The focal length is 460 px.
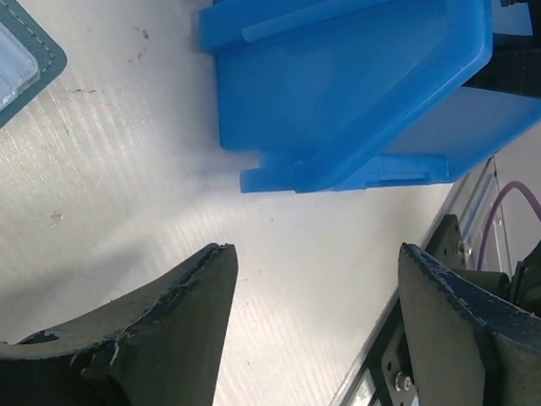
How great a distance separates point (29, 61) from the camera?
0.129 metres

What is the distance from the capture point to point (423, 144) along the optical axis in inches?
9.73

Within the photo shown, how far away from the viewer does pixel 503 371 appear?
0.061m

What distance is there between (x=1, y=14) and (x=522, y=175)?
62.0 cm

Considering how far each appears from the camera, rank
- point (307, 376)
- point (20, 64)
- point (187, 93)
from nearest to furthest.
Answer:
point (20, 64), point (187, 93), point (307, 376)

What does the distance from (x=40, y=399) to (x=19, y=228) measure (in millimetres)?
95

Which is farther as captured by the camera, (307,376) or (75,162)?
(307,376)

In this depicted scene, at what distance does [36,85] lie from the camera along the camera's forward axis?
134mm

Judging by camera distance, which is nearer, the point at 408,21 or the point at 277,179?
the point at 408,21

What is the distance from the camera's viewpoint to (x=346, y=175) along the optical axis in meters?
0.150

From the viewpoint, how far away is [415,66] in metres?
0.128

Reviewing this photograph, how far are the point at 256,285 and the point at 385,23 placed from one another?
128mm

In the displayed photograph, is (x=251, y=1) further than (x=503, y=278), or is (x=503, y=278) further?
(x=503, y=278)

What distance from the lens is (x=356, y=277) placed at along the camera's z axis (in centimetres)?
28.6

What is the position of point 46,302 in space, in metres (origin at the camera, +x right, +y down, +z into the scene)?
(-0.065, 0.029, 0.141)

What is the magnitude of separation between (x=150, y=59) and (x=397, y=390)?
10.65 inches

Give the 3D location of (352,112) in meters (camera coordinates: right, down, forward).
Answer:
(0.027, -0.029, 0.145)

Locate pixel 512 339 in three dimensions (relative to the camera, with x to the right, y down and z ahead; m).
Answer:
(0.039, 0.022, 0.069)

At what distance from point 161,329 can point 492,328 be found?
0.059 metres

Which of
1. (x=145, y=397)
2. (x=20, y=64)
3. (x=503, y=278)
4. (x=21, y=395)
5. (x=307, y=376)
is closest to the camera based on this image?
(x=21, y=395)

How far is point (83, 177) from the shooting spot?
15.0cm

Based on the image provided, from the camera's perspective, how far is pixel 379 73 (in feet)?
0.451

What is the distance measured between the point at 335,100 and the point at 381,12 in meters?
0.031
